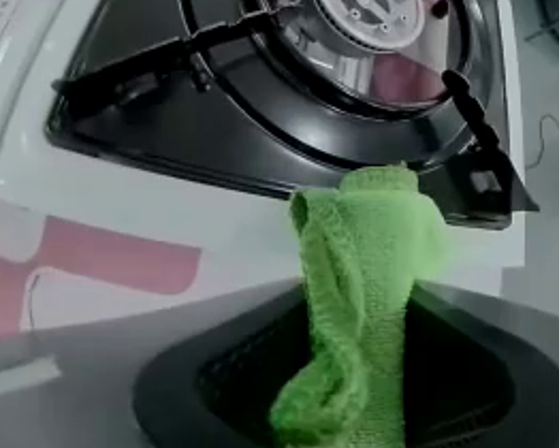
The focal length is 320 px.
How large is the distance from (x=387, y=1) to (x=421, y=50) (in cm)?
3.4

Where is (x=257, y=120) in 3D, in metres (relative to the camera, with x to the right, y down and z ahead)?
(-0.009, -0.036, 0.113)

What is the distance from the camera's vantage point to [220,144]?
0.11 meters

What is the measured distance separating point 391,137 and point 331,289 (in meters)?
0.07

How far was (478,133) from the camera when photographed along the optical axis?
0.13m

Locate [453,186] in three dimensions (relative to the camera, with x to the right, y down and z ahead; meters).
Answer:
(0.083, -0.015, 0.140)

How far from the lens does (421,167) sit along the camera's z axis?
5.31 inches

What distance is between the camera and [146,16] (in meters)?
0.10

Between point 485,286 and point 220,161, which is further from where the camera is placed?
point 485,286

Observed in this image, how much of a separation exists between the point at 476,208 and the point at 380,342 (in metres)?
0.10

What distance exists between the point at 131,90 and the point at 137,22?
0.087ft

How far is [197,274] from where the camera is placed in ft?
0.62

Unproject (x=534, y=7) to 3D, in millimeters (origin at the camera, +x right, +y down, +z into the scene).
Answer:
(1694, -1392, 1383)

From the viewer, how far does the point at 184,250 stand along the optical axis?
18.7 centimetres

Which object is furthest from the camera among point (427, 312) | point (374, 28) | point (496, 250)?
point (496, 250)

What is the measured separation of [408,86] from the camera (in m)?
0.13

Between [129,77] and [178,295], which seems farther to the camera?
[178,295]

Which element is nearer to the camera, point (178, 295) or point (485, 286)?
point (178, 295)

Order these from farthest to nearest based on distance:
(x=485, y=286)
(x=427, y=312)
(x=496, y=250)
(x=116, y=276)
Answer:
(x=485, y=286), (x=116, y=276), (x=496, y=250), (x=427, y=312)

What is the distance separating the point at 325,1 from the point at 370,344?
0.437 feet

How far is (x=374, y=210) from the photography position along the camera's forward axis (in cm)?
9.3

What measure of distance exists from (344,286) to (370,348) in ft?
0.06

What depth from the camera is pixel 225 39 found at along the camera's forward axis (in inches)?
3.70
